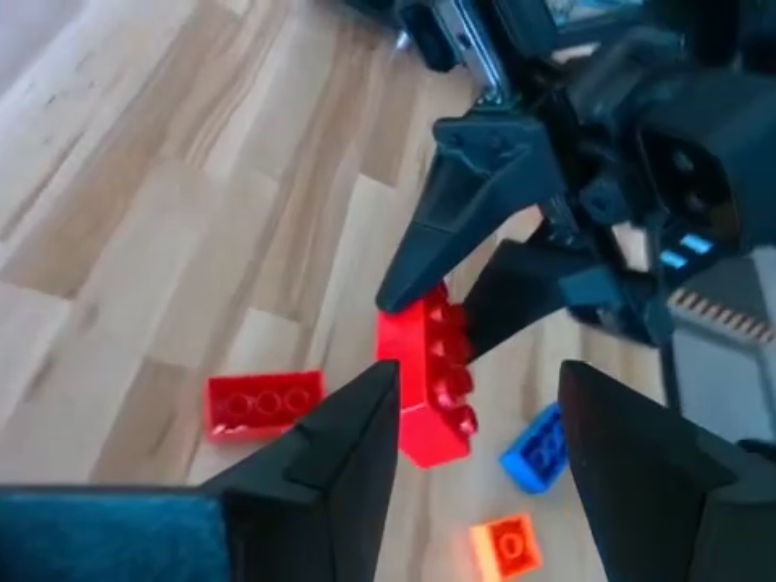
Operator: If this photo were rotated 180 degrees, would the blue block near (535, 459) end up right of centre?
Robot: No
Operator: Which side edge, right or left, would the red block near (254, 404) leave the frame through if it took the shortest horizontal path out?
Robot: Left
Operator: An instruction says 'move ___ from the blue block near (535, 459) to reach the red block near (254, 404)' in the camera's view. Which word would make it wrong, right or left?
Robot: Right
